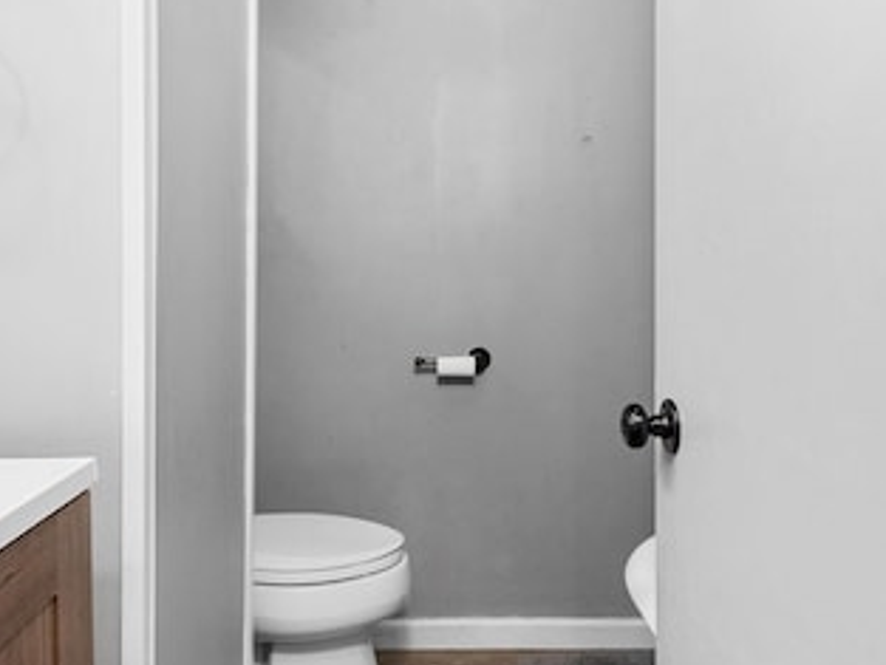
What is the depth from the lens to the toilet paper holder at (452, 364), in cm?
274.6
